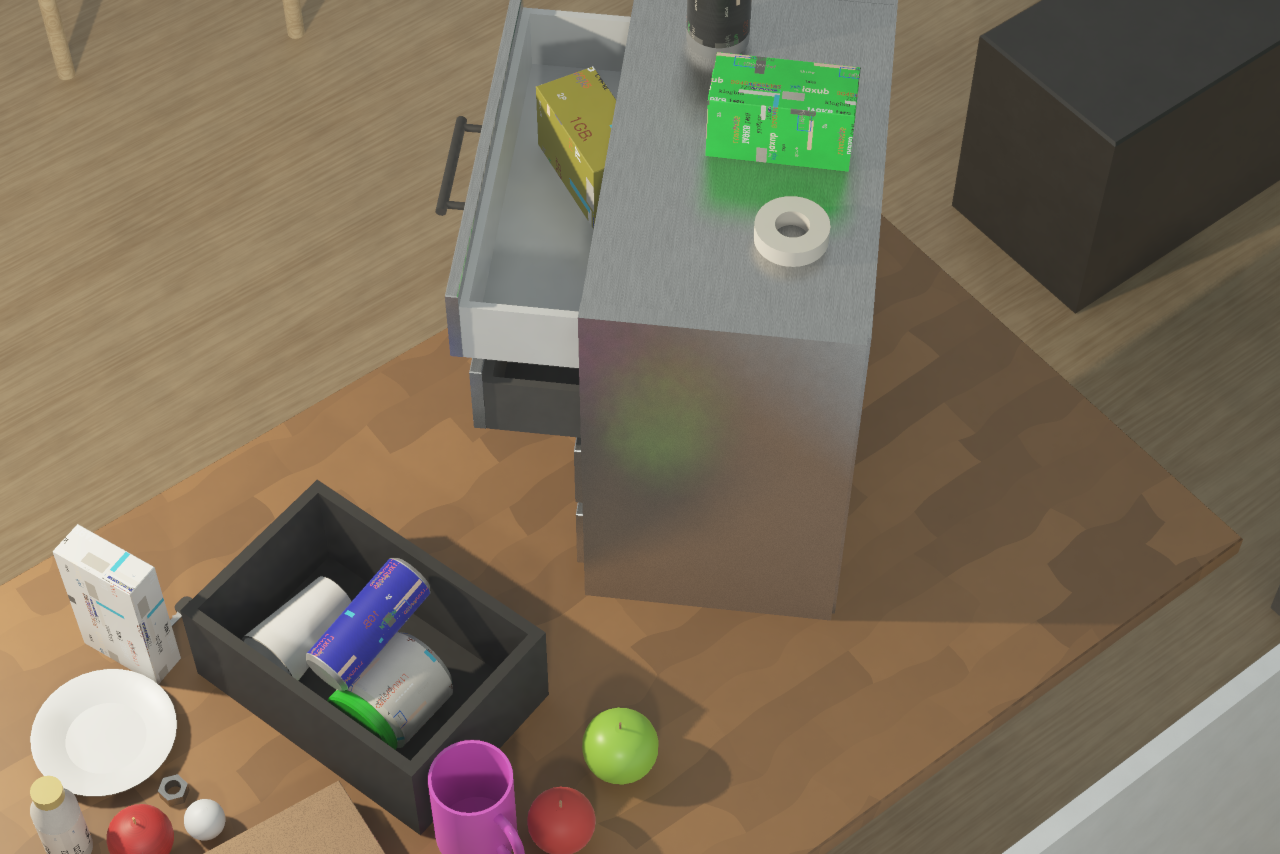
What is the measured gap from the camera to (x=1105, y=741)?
3149 mm

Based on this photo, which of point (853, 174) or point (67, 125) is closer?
point (853, 174)

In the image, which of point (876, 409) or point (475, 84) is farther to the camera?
point (475, 84)

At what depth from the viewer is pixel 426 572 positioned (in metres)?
2.37

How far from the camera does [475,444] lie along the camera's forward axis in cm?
259.9

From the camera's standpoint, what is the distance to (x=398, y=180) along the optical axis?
3.74 meters

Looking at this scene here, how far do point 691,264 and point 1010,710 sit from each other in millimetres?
604

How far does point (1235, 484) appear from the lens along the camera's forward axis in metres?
3.40

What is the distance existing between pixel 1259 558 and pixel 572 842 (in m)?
1.43

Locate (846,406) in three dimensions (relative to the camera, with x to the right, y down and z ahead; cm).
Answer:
(18.9, -1.9, 217.2)

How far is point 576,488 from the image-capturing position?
2.38 metres

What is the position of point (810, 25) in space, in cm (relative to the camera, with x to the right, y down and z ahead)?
(16.8, -39.6, 234.0)

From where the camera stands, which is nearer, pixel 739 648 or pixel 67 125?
pixel 739 648

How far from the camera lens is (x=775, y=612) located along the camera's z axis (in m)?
2.47

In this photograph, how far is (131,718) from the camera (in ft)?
7.83

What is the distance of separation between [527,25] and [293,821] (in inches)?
32.37

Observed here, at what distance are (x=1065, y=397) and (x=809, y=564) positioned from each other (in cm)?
43.2
